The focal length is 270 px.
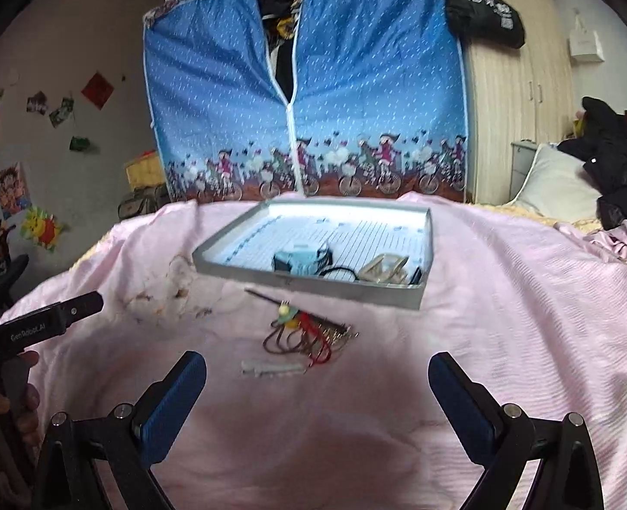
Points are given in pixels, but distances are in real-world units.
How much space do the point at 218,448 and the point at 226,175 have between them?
1.217 m

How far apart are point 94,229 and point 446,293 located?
2.474m

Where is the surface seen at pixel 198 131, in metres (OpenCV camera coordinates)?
(-0.549, -0.605, 1.098)

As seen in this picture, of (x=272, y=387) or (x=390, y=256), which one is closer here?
(x=272, y=387)

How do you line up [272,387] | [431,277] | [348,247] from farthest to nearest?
[348,247], [431,277], [272,387]

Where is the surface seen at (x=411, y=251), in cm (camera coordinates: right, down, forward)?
(14.6, -0.7, 37.9)

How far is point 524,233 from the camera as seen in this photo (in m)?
0.365

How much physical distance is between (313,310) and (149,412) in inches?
9.47

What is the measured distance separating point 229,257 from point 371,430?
0.357 m

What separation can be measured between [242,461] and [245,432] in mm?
23

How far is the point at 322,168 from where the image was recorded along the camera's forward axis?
3.594ft

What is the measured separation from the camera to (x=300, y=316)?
0.264m

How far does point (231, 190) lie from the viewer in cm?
121.6

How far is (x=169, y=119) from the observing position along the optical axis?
1.088 meters

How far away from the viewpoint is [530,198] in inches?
23.67

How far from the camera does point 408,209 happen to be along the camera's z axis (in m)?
0.463

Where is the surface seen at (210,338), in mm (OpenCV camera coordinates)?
(-107, 84, 250)

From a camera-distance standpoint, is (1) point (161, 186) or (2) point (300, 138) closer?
(2) point (300, 138)

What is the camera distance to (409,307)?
0.893 ft

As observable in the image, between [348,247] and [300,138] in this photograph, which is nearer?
[348,247]

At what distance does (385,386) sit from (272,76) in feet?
3.921

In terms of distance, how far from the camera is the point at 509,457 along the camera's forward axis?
0.121 feet

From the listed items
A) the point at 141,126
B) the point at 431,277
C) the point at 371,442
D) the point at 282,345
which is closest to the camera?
the point at 371,442
